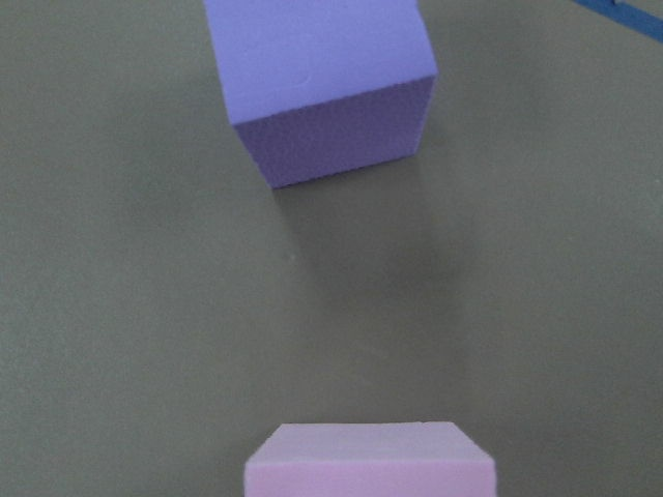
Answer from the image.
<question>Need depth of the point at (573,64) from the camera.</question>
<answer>It's about 19.7 cm away.</answer>
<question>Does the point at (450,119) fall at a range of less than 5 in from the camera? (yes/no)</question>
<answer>No</answer>
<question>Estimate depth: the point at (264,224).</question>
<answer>19.4 cm, roughly.</answer>
